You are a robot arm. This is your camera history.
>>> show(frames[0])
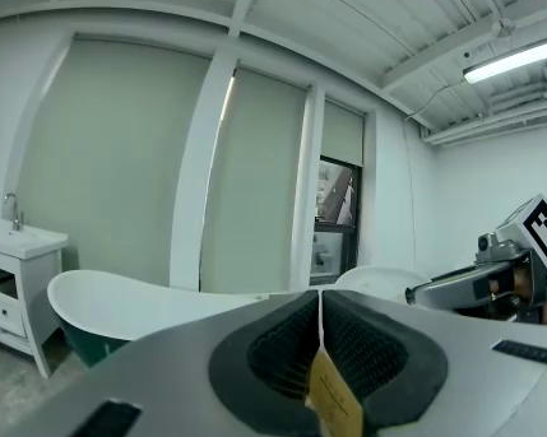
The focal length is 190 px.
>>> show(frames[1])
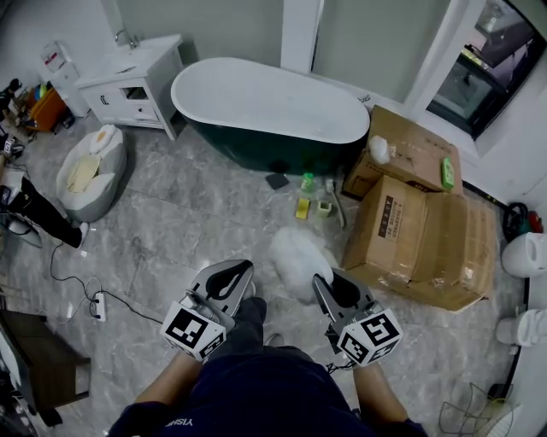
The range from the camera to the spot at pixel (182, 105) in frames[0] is 1.41 metres.
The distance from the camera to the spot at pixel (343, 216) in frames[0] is 2.10 metres.
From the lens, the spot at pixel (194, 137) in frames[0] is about 1.35 metres away.
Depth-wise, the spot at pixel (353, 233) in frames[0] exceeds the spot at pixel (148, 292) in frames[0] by 0.88 metres.
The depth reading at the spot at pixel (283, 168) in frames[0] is 1.69 metres.
